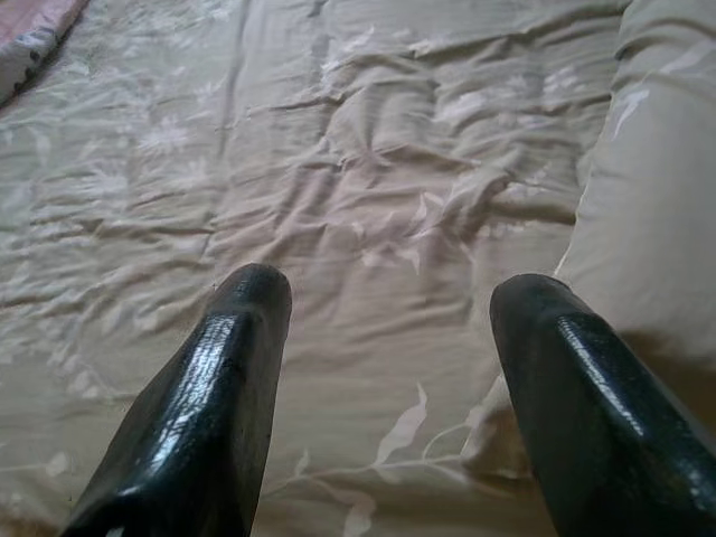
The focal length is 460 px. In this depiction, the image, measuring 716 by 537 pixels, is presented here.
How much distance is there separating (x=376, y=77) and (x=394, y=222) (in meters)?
0.268

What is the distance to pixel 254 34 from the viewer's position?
0.752m

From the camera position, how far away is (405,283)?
0.443 meters

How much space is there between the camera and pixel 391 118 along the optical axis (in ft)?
1.919

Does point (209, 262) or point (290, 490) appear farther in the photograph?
point (209, 262)

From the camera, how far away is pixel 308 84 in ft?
2.143

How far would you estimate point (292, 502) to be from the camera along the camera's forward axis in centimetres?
35.8

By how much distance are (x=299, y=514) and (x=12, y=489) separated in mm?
265

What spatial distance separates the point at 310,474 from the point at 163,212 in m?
0.372

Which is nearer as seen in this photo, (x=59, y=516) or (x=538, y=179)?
(x=59, y=516)

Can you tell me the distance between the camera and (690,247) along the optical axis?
29.6 cm

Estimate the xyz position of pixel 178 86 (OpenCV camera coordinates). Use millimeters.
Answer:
(-298, -293, 710)

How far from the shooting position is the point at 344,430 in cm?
37.5

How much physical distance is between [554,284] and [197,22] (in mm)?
917

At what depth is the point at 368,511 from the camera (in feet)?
1.149

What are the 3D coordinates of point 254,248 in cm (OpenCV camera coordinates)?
(-12.1, -2.2, 49.8)

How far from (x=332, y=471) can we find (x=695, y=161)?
1.223 ft

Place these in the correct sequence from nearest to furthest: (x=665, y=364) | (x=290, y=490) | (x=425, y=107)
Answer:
(x=665, y=364)
(x=290, y=490)
(x=425, y=107)

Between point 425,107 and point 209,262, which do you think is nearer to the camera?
point 209,262

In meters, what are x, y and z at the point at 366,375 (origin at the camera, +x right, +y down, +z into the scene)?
(0.003, 0.095, 0.399)

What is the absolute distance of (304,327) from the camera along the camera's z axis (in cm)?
43.6

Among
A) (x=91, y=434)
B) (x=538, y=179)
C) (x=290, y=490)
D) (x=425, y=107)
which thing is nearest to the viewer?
(x=290, y=490)

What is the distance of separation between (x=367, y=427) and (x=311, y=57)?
567 mm
